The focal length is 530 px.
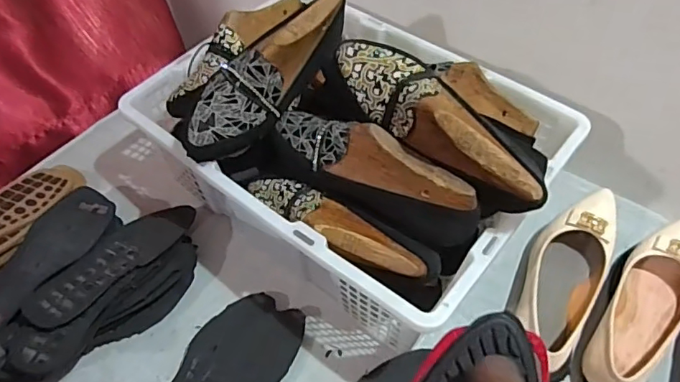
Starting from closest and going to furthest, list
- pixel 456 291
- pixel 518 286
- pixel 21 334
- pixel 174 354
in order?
pixel 456 291 < pixel 21 334 < pixel 174 354 < pixel 518 286

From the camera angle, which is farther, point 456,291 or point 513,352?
point 456,291

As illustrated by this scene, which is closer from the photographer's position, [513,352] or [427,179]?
[513,352]

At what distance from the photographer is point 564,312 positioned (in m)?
0.644

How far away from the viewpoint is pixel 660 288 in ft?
2.217

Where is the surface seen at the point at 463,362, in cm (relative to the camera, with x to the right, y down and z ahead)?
(7.3, 10.3, 32.3)

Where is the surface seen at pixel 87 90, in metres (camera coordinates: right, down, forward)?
(-0.445, -0.178, 0.910)

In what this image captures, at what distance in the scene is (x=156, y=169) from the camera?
791mm

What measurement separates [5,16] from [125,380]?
592 mm

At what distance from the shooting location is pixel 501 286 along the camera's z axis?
683 millimetres

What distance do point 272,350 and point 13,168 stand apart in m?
0.577

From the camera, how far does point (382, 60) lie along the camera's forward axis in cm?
54.3

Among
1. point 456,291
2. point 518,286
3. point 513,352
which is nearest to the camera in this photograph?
point 513,352

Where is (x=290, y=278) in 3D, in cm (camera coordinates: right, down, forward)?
(-6.4, 11.2, 67.5)

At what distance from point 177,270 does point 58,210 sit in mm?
193

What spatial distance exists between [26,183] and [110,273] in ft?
0.773

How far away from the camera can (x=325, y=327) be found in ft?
2.140

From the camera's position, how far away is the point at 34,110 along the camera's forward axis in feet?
2.810

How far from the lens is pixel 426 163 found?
1.719 feet

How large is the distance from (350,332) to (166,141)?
1.044 feet

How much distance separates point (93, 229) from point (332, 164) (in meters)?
0.334

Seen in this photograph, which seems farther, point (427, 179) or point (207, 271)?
point (207, 271)

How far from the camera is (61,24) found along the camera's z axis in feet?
2.824
